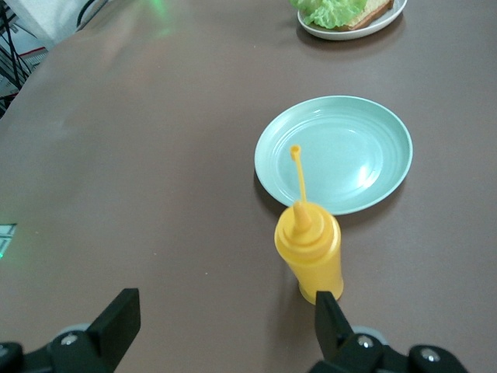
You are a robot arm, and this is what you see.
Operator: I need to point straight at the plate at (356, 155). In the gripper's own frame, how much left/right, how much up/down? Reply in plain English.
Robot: To center the plate at (356, 155) on the tool axis, the gripper moves 6.0 in right and 2.9 in up.
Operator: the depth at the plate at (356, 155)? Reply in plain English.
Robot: The distance from the camera to the plate at (356, 155) is 15.7 in.
